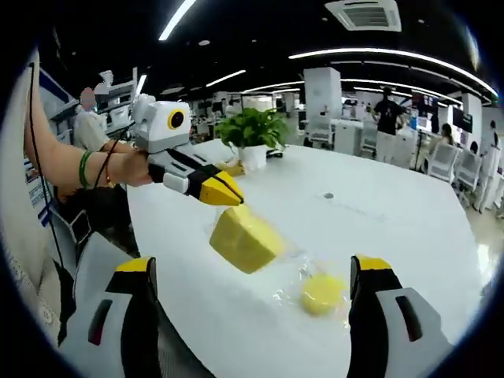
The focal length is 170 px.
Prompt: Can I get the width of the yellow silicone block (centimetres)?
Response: 8.6 centimeters

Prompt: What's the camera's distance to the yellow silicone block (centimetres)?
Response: 19.6 centimeters

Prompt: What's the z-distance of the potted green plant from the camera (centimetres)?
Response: 75.4 centimeters

